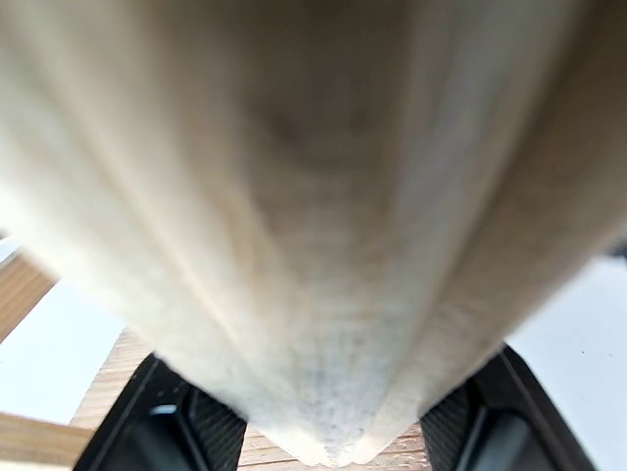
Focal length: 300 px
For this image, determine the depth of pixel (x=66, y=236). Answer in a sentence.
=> I'd estimate 4.4 cm.
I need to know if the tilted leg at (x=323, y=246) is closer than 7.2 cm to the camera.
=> Yep.
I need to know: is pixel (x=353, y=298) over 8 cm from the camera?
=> Nope.
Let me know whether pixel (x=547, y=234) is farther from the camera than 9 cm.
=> Nope.
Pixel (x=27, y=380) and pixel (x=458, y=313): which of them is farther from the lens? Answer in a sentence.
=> Pixel (x=27, y=380) is deeper.
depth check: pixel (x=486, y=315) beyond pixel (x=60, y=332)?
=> Nope.
